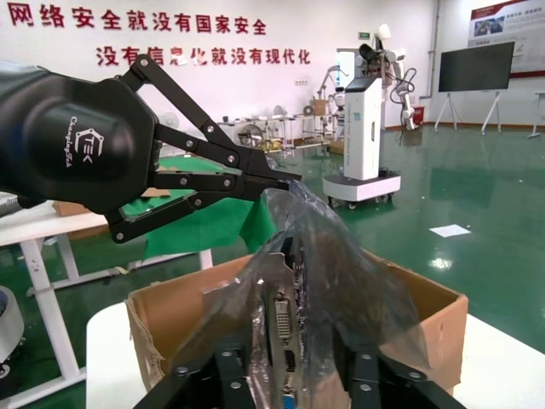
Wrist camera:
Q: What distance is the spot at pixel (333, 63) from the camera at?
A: The spot at pixel (333, 63) appears at a camera distance of 6.64 m.
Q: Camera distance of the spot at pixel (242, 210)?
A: The distance from the camera to the spot at pixel (242, 210) is 1.42 m.
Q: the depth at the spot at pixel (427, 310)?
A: The image puts the spot at pixel (427, 310) at a depth of 0.39 m.
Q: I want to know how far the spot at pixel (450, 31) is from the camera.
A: The camera's distance to the spot at pixel (450, 31) comes out to 6.51 m.
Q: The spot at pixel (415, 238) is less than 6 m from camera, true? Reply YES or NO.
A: YES
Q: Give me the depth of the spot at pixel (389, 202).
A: The camera sees the spot at pixel (389, 202) at a depth of 3.29 m.
